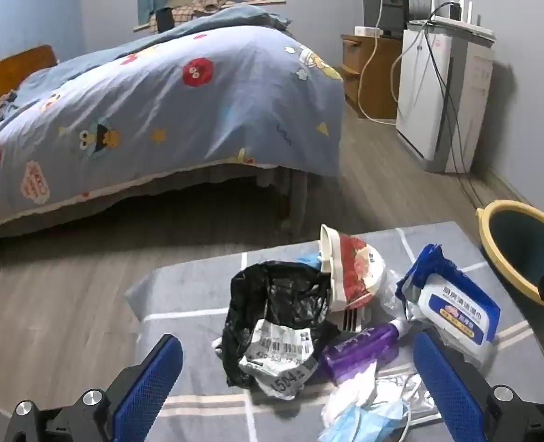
Q1. Depth to the surface at (91, 76), please.
A1. Roughly 69 centimeters.

Q2. Depth to the surface at (365, 321), please.
A2. Roughly 30 centimeters.

Q3. Depth to the surface at (284, 185), please.
A3. Roughly 78 centimeters.

Q4. Depth to the surface at (149, 333), please.
A4. Roughly 33 centimeters.

Q5. Depth to the surface at (432, 98), please.
A5. Roughly 89 centimeters.

